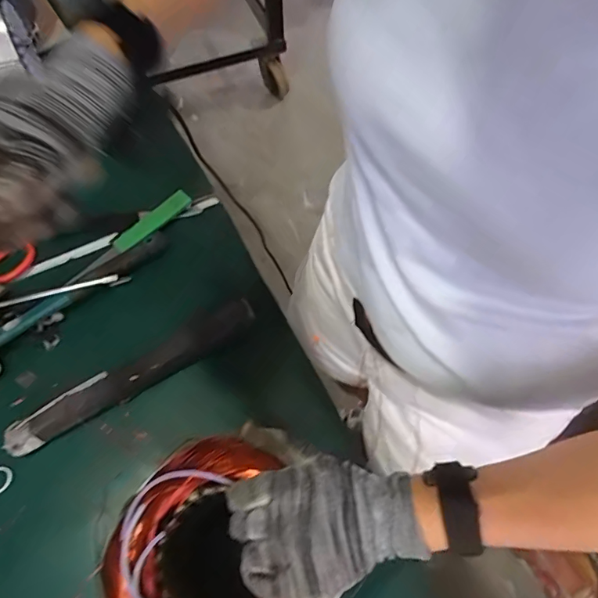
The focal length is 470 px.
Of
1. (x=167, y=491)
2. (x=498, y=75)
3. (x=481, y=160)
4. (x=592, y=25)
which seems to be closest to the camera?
(x=592, y=25)

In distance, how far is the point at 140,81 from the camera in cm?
30.2

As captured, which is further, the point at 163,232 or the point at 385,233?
the point at 163,232

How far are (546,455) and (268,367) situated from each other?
33.5 centimetres

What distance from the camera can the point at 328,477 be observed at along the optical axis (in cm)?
32.0

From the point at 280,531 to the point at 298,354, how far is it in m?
0.301

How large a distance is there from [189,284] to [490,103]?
1.761 feet

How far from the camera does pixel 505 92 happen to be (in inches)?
7.24

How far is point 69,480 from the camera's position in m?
0.508

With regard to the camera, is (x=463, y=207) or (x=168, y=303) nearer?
(x=463, y=207)

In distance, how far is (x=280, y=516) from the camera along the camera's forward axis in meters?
0.297

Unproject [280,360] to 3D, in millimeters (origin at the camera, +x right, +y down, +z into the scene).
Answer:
(-23, 76, 580)

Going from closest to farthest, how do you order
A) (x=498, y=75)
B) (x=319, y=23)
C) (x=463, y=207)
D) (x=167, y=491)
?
(x=498, y=75) < (x=463, y=207) < (x=167, y=491) < (x=319, y=23)

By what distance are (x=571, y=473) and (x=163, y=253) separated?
518 mm

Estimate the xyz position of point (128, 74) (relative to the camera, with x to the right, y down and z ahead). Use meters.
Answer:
(-0.104, -0.137, 0.289)

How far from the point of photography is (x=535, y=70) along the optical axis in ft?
0.565

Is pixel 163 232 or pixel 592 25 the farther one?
pixel 163 232

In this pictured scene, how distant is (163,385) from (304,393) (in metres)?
0.169

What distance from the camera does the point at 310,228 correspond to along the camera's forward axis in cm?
152.6

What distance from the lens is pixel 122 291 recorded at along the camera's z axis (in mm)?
611

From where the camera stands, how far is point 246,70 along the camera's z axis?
186.5 centimetres

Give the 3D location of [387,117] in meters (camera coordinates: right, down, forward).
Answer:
(0.044, -0.089, 0.231)

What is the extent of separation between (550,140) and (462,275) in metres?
0.122
